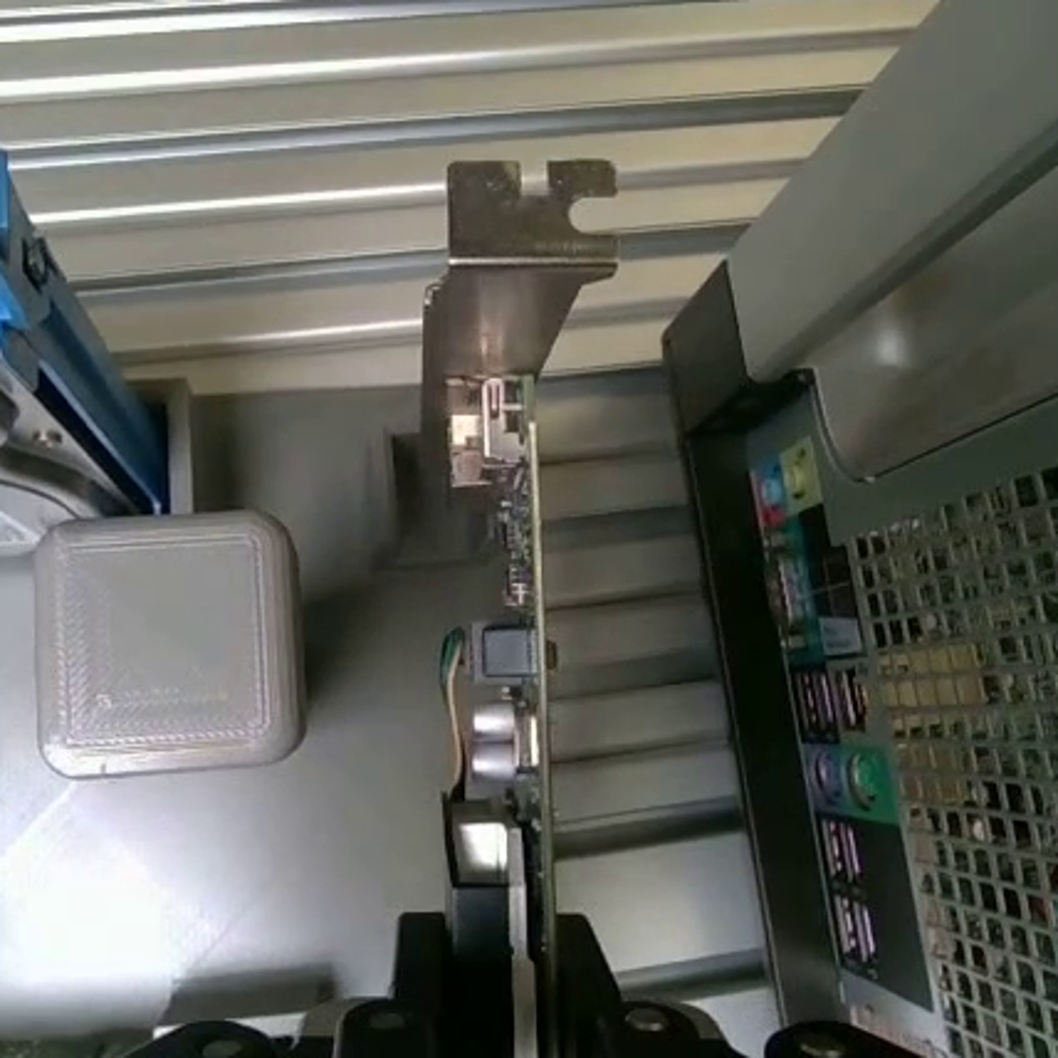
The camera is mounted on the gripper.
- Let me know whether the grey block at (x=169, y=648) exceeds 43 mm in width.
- No.
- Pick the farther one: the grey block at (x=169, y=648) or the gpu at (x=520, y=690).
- The gpu.
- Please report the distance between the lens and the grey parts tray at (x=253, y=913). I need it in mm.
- Roughly 239 mm.
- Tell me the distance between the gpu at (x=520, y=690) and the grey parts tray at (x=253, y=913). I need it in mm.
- Roughly 140 mm.
